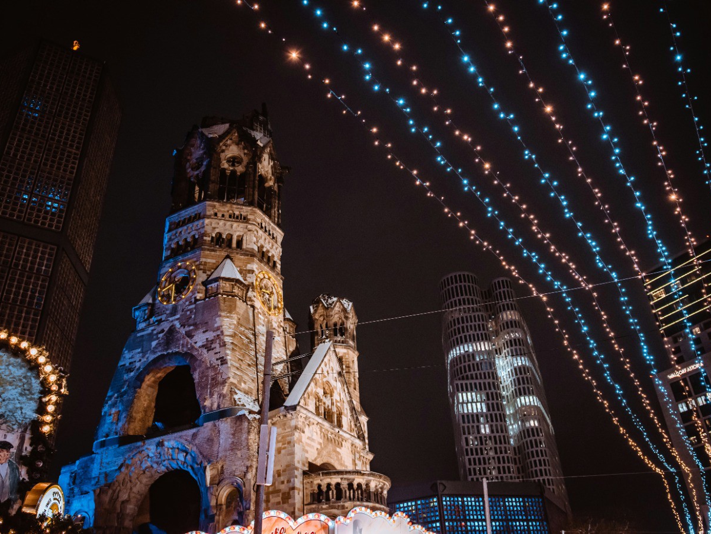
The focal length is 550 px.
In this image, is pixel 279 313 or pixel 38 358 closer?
pixel 38 358

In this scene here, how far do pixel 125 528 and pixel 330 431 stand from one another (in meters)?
10.7

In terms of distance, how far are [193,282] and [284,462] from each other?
12739 mm

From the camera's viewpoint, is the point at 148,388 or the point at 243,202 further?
the point at 243,202

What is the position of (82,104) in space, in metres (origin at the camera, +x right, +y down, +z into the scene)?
(-31.16, -18.49, 62.86)

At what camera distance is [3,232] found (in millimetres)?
52814

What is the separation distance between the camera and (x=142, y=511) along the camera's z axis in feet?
91.0

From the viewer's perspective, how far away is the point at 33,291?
53358 mm

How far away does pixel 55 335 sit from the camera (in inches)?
2184

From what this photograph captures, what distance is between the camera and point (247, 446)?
25.2m

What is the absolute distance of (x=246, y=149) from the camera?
3943cm

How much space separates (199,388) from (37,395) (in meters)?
12.4

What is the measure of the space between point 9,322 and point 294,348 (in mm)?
30559

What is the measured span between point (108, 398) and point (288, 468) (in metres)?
11.8

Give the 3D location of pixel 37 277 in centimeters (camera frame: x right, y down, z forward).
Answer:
(-3111, 104, 5383)

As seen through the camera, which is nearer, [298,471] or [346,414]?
[298,471]

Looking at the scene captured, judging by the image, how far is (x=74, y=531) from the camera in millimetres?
15347

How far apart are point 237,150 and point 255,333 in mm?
14659

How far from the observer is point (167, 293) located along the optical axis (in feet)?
110

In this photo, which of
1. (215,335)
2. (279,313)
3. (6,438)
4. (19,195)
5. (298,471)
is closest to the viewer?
(6,438)

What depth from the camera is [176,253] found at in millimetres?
35211

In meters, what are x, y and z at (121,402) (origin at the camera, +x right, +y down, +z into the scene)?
(-12.60, 7.29, 29.64)

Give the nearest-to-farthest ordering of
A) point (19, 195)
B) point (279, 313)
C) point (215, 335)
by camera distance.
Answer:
point (215, 335) < point (279, 313) < point (19, 195)
